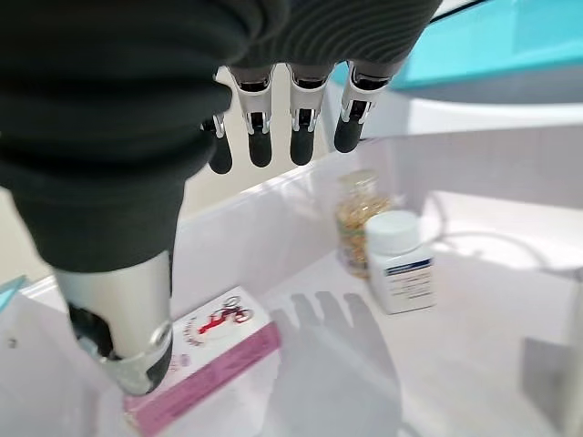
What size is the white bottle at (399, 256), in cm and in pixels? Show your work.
Actual size ~ 7.8 cm
Endpoints: (394, 210), (406, 311)
Size in the image = sqrt((406 - 394)**2 + (311 - 210)**2) = 102 px
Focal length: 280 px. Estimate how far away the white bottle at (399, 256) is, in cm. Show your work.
Depth = focal length * actual size / size in the image = 280 * 7.8 / 102 = 21.4 cm
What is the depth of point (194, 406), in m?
0.197
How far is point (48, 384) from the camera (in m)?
0.186
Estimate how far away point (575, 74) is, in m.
0.139
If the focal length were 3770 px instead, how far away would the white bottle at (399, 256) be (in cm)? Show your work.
Depth = focal length * actual size / size in the image = 3770 * 7.8 / 102 = 288.3 cm
